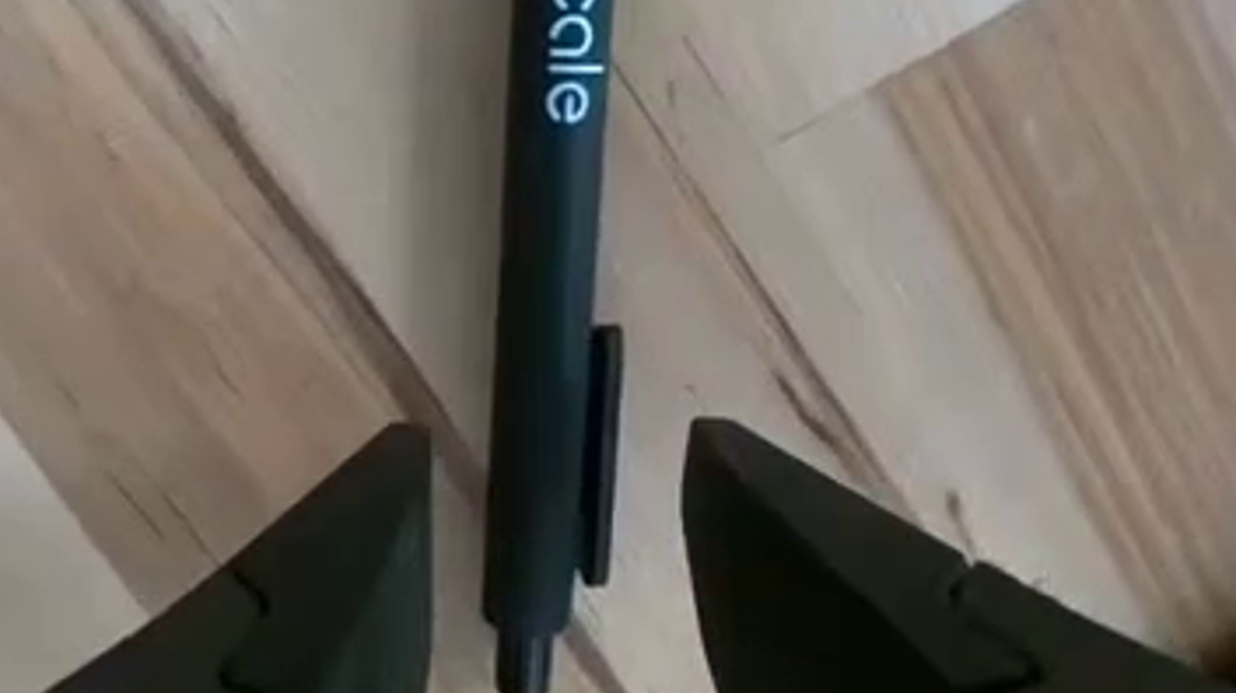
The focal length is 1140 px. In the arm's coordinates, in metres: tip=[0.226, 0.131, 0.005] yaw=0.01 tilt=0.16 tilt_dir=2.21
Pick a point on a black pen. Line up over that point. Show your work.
Black pen: at (554, 169)
Going straight down, the gripper lands at: (575, 429)
Offset right in the image ≈ -0.003 m
Offset up in the image ≈ 0.028 m
Image right, in the arm's axes = (cos(yaw), sin(yaw)) = (cos(0.01), sin(0.01)) = (1.000, 0.010)
Image up, in the arm's axes = (-sin(yaw), cos(yaw)) = (-0.010, 1.000)
Move = offset right * image right + offset up * image up = -0.003 * (1.000, 0.010) + 0.028 * (-0.010, 1.000) = (-0.003, 0.028) m
Goal = tip + move = (0.226, 0.131) + (-0.003, 0.028) = (0.223, 0.159) m
Length of the move = sqrt((-0.003)^2 + 0.028^2) = 0.028 m
Lined up before the move (within 0.02 m)? 0.028 >= 0.02, so no
